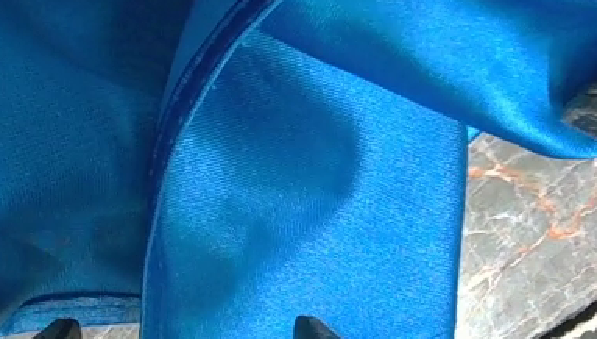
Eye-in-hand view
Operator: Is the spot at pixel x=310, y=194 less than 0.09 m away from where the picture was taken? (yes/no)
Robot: no
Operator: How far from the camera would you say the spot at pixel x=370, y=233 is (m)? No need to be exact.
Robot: 0.18 m
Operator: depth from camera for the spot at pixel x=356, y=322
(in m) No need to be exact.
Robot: 0.18 m
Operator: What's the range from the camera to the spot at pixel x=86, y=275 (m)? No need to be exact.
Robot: 0.14 m
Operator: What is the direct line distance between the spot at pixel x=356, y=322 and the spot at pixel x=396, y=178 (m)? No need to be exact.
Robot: 0.04 m
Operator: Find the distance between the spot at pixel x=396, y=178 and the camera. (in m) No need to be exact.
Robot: 0.18 m
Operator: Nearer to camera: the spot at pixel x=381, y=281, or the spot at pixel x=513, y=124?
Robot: the spot at pixel x=513, y=124
